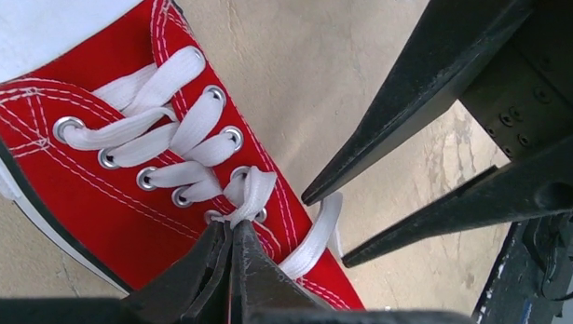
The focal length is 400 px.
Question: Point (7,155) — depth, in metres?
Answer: 0.118 metres

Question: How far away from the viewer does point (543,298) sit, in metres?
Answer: 0.413 metres

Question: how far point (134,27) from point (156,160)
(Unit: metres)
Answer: 0.046 metres

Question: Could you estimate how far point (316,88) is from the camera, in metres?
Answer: 0.241 metres

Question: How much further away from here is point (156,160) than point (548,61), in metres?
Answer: 0.024 metres

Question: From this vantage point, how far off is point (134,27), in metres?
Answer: 0.129 metres

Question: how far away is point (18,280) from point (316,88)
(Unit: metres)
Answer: 0.178 metres

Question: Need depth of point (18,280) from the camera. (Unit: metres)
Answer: 0.143 metres

